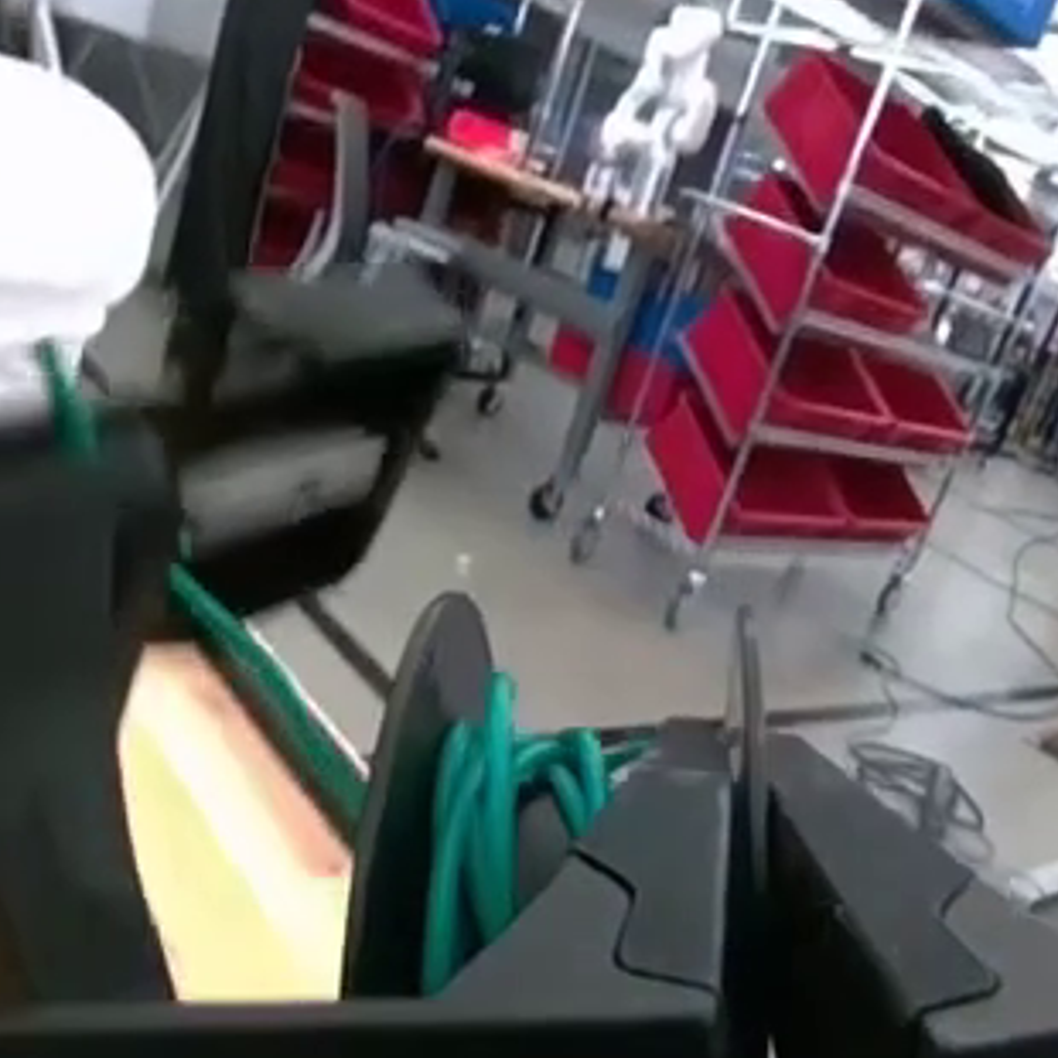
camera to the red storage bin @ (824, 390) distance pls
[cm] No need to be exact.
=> I'd estimate 326 centimeters.
